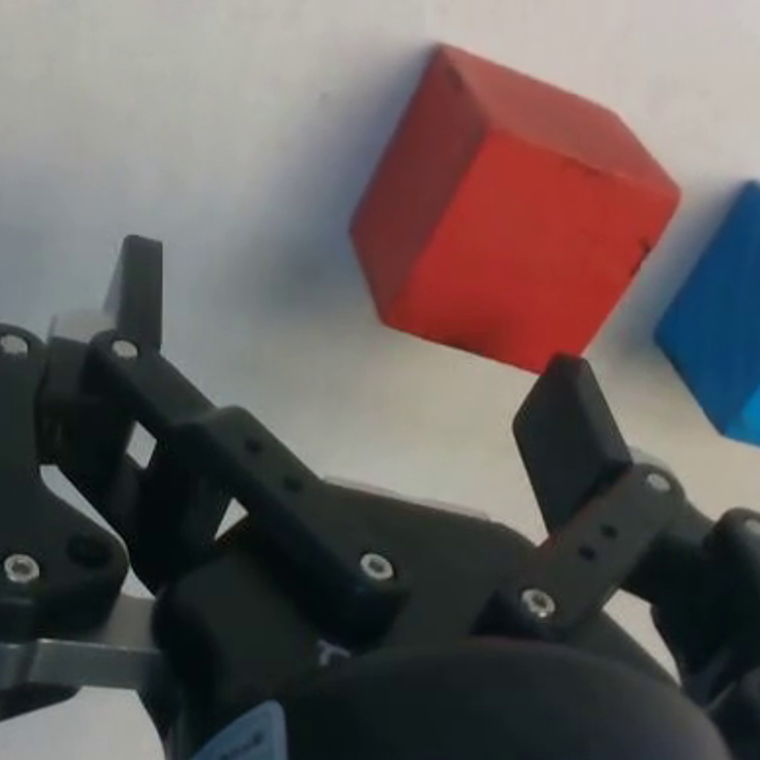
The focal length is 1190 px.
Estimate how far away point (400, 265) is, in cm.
26.8
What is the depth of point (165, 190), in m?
0.299
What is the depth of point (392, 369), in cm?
33.6
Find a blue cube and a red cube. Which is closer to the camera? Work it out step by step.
Blue cube: pixel (743, 332), depth ≈ 29.6 cm
Red cube: pixel (512, 210), depth ≈ 25.2 cm
Compare the depths: 25.2 < 29.6
Closer to the camera: red cube
